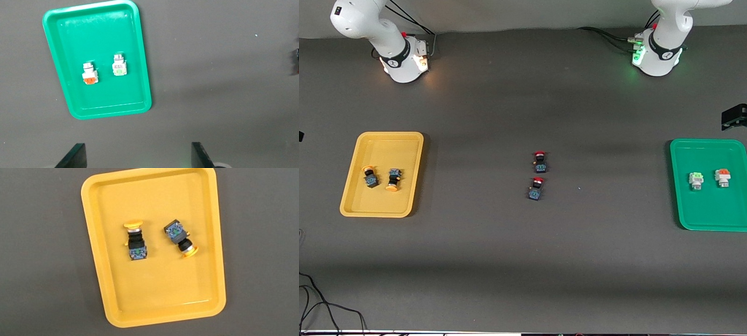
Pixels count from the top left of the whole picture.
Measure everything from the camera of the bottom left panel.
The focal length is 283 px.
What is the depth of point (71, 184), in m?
0.578
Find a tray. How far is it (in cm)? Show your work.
Location: (160, 285)
Edges: (92, 254), (221, 235)
Apparent size = sqrt((221 - 92)**2 + (254 - 235)**2) = 130 px
Real size ~ 26.7 cm
Depth = focal length * real size / apparent size = 283 * 26.7 / 130 = 58.1 cm
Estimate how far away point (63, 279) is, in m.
0.632
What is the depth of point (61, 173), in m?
0.572
